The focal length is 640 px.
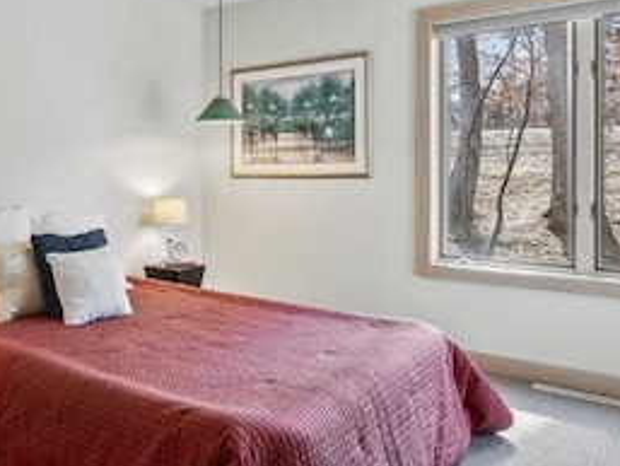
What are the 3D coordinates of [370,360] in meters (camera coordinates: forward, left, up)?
(2.60, -0.19, -0.47)

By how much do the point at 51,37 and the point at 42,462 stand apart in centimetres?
260

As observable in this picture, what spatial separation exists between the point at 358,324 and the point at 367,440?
843mm

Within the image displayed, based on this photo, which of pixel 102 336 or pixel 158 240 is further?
pixel 158 240

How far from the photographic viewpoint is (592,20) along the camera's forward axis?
4012 millimetres

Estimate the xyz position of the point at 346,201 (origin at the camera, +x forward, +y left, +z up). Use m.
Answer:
(4.70, -0.20, 0.24)

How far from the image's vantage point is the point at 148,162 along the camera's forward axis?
4.59 m

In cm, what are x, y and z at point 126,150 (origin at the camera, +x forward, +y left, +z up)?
(437, 131, 58)

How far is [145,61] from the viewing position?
4.50m

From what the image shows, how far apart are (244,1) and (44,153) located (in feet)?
7.06

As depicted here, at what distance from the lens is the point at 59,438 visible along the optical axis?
2185 millimetres

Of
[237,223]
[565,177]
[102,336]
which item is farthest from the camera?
[237,223]

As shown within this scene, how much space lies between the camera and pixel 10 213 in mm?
3281

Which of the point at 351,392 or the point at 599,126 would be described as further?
the point at 599,126

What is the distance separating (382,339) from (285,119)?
7.91 feet

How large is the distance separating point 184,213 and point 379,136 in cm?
144

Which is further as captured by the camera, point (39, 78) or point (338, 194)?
point (338, 194)

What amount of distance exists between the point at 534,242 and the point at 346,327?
68.7 inches

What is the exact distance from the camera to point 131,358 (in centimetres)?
250

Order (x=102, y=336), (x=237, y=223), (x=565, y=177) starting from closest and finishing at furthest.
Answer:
(x=102, y=336), (x=565, y=177), (x=237, y=223)

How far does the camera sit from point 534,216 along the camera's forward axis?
170 inches

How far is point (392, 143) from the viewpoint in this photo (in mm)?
4519

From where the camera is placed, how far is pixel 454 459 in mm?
2967
